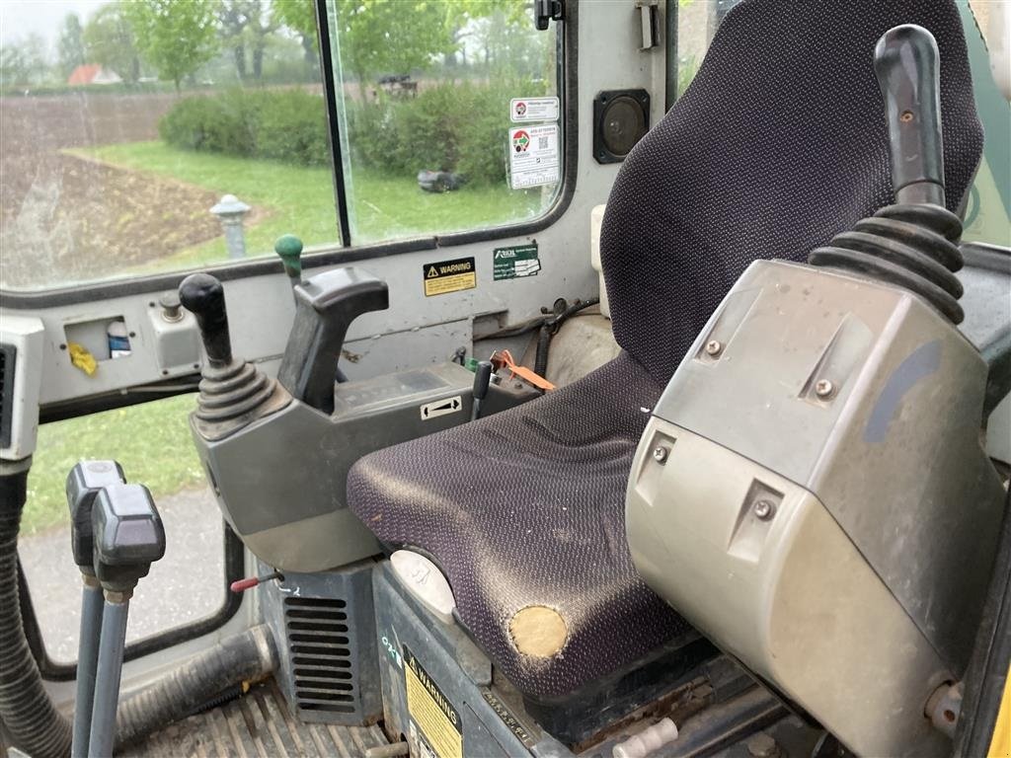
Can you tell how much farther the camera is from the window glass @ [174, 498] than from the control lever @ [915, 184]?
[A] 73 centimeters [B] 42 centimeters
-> A
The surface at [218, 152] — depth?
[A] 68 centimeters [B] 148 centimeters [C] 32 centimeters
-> B
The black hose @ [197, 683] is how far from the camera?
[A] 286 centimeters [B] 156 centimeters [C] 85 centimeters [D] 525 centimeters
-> B
